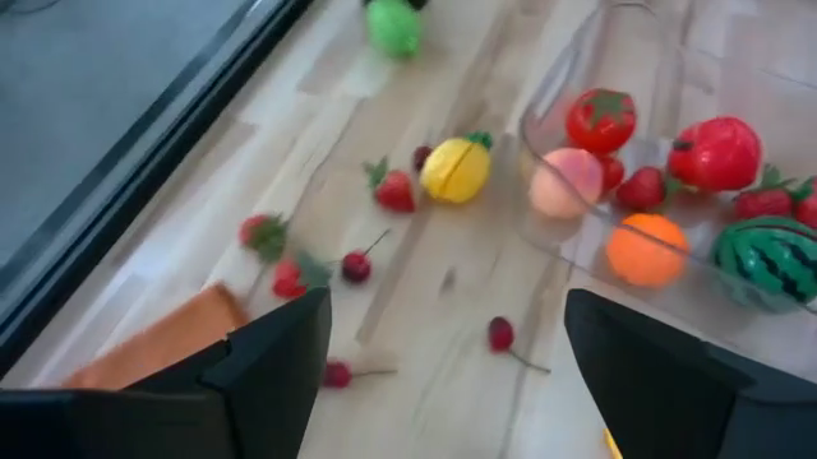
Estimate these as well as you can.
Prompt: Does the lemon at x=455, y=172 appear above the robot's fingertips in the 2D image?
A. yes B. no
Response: A. yes

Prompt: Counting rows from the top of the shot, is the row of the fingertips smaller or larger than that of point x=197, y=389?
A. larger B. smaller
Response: B. smaller

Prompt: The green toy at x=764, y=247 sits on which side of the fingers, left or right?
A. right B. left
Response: A. right

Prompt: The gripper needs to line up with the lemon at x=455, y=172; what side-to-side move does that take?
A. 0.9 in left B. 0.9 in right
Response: B. 0.9 in right

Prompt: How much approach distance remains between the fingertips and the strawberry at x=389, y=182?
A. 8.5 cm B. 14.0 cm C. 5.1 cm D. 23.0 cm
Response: D. 23.0 cm

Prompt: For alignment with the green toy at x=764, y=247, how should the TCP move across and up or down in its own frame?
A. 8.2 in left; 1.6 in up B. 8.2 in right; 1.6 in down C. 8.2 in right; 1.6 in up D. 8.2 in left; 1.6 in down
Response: B. 8.2 in right; 1.6 in down

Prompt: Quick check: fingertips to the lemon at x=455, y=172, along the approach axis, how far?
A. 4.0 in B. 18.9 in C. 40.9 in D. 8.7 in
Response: D. 8.7 in

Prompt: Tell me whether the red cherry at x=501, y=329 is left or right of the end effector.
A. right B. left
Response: A. right

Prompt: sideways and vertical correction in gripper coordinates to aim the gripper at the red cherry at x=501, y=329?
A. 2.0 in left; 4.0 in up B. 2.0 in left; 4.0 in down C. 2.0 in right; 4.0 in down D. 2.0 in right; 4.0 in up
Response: C. 2.0 in right; 4.0 in down

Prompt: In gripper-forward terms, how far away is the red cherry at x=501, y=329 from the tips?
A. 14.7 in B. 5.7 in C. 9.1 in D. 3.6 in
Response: B. 5.7 in

